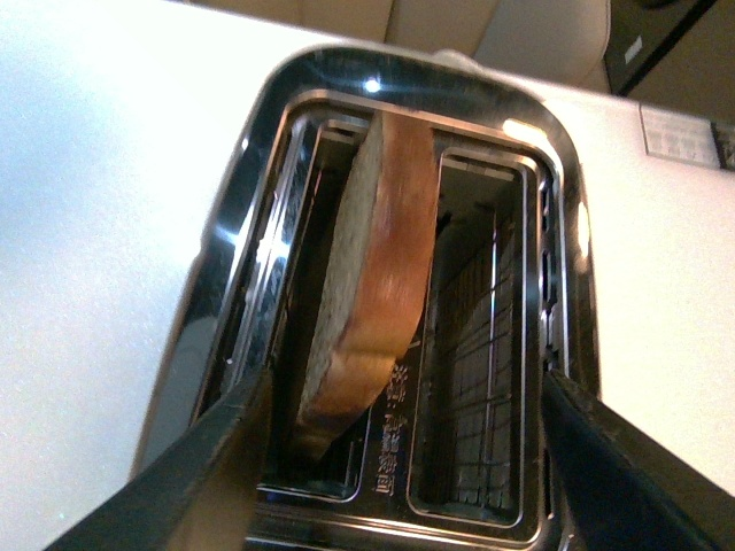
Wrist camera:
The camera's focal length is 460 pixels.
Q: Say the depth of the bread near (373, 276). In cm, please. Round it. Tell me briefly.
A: Looks like 13 cm.
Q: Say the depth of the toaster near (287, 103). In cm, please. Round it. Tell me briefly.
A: Looks like 20 cm.
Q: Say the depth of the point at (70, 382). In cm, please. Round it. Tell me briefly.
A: Looks like 31 cm.
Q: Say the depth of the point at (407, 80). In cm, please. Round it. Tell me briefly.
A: Looks like 21 cm.
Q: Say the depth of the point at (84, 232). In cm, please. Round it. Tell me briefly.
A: Looks like 36 cm.
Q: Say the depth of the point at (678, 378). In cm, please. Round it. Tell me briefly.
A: Looks like 40 cm.
